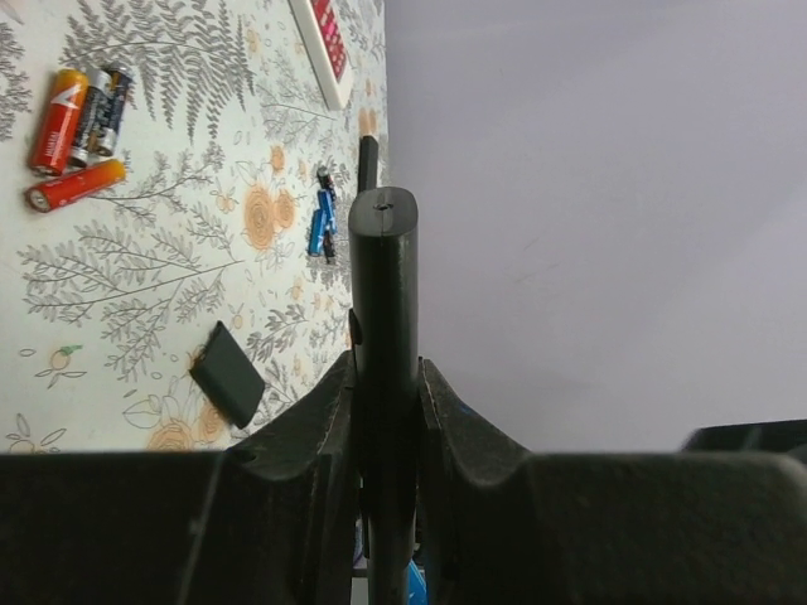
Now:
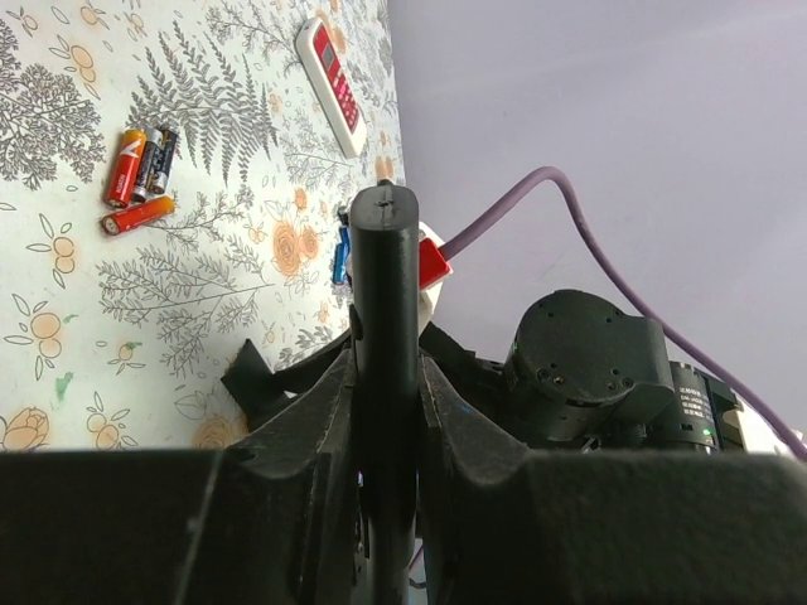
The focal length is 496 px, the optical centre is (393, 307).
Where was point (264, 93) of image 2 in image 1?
[240, 28]
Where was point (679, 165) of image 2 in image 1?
[676, 147]
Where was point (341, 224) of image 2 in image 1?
[320, 188]
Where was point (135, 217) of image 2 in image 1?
[73, 188]
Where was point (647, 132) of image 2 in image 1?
[648, 108]
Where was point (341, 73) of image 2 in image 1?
[329, 9]
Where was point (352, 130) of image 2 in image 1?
[338, 78]
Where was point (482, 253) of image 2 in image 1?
[463, 222]
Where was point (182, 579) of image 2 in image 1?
on the gripper
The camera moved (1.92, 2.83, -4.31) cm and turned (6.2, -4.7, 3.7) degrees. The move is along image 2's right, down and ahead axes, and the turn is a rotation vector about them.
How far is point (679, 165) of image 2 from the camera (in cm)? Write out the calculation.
Match in image 1: (676, 147)
Lens distortion: small
With the camera's turn undone = (676, 147) rotated by (-6.2, 4.7, -3.7) degrees = (713, 179)
Disparity in x = 713 - 679 = 34 px
Pixels from centre = 713 - 393 = 320 px
Depth = (focal length * move right - pixels from centre * move ahead) / disparity = (496 * 1.92 - 320 * (-4.31)) / 34 = (952.32 - (-1379.2)) / 34 = 2331.52 / 34 = 68.6 cm
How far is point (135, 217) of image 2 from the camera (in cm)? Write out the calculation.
Match in image 1: (73, 188)
Lens distortion: small
With the camera's turn undone = (73, 188) rotated by (-6.2, 4.7, -3.7) degrees = (128, 266)
Disparity in y = 266 - 217 = 49 px
Pixels from centre = 266 - 307 = -41 px
Depth = (focal length * move down - pixels from centre * move ahead) / disparity = (496 * 2.83 - (-41) * (-4.31)) / 49 = (1403.68 - 176.71) / 49 = 1226.97 / 49 = 25.0 cm
